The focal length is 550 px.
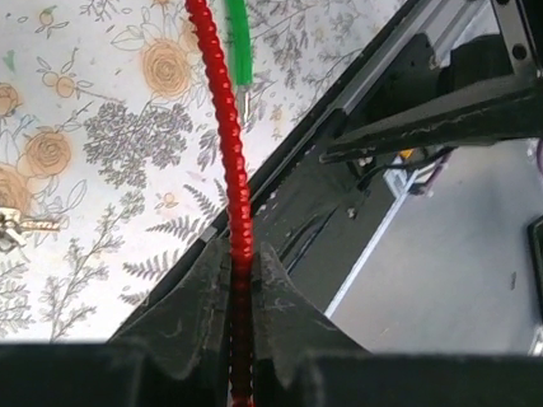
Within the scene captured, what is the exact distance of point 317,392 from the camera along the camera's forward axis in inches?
1.37

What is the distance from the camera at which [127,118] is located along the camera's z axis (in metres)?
0.358

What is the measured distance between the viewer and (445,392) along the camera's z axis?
0.033 metres

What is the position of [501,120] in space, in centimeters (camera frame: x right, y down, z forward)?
(6.2, -2.3, 14.8)

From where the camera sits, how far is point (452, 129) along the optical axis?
0.154 meters

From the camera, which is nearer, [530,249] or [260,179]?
[260,179]

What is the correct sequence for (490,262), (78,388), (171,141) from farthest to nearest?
(490,262) > (171,141) > (78,388)

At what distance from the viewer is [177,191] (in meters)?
0.385

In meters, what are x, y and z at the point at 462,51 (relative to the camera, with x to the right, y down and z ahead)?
(0.163, -0.131, 0.470)

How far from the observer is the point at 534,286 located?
82.0cm

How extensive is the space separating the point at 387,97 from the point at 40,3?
339 mm

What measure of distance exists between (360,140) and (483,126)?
0.034 meters

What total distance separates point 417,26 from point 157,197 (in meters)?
0.388

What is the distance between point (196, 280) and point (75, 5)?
0.282 metres

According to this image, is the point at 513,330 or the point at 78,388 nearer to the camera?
the point at 78,388

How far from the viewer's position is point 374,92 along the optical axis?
0.537 m

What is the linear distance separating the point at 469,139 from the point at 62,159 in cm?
25.1

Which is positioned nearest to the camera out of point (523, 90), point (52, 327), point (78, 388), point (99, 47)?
point (78, 388)

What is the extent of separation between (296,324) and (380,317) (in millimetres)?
484

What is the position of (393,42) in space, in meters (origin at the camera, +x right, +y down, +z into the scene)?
(0.127, -0.169, 0.571)

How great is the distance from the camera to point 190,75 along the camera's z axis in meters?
0.393

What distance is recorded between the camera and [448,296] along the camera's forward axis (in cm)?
64.4

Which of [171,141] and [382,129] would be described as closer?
[382,129]
